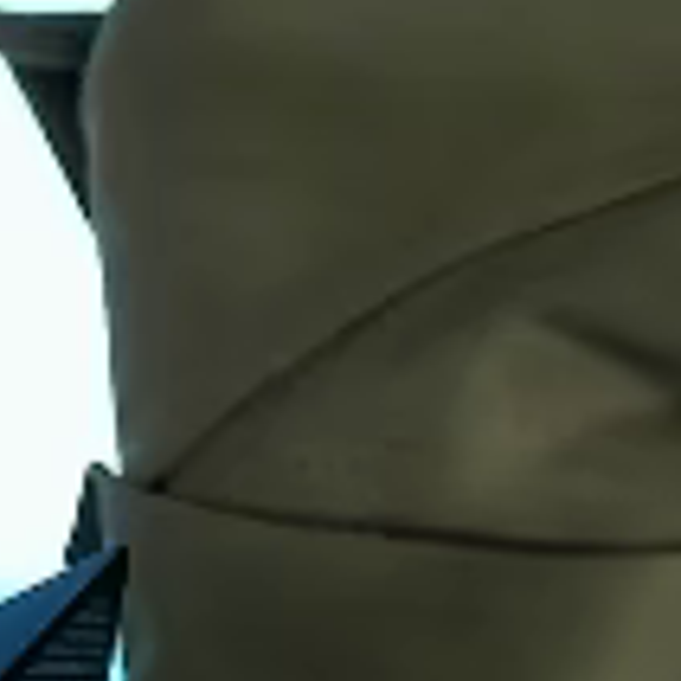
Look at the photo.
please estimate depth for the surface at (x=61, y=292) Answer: 9.7 inches
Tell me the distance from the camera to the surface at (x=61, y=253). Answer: 9.7 inches
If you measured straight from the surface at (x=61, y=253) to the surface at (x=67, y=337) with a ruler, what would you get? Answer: 0.5 inches
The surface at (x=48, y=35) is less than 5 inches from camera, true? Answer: no
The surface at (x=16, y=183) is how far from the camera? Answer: 9.7 inches
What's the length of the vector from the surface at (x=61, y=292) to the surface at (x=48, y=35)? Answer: 1.6 inches
